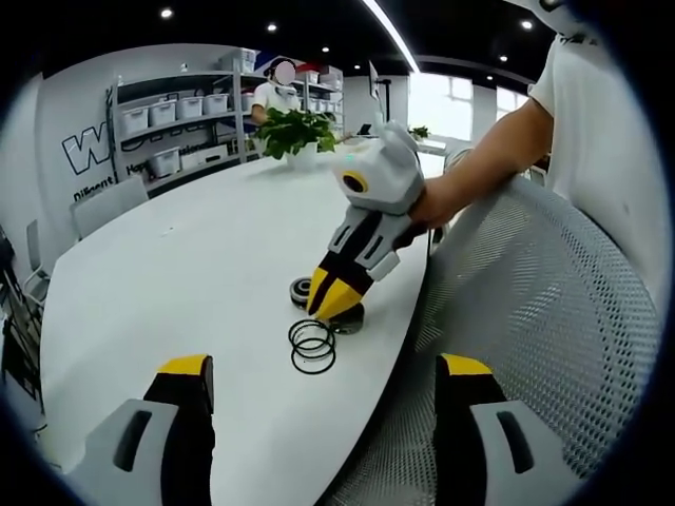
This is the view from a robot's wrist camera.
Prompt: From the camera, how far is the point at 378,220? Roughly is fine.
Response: 9 inches

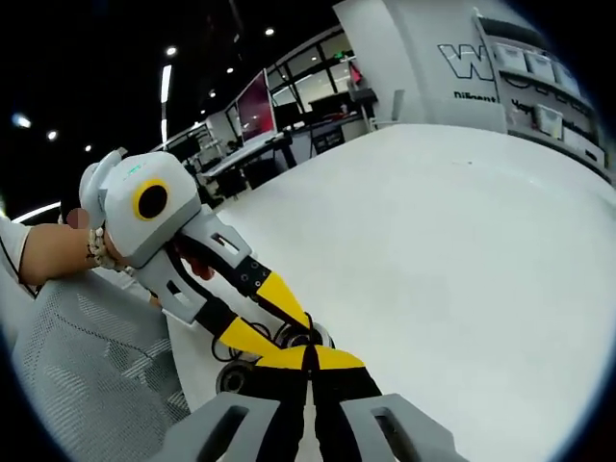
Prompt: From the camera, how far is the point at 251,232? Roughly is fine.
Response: 13 inches

